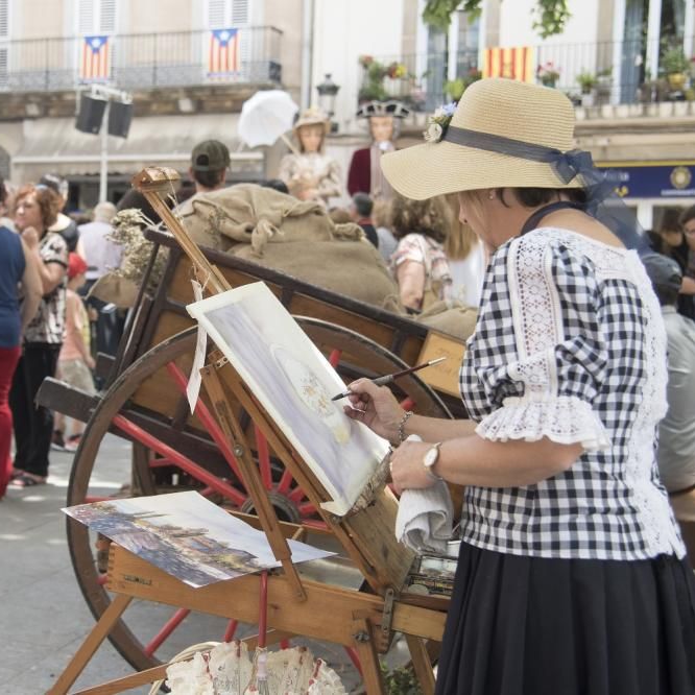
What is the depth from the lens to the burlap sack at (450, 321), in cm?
398.8
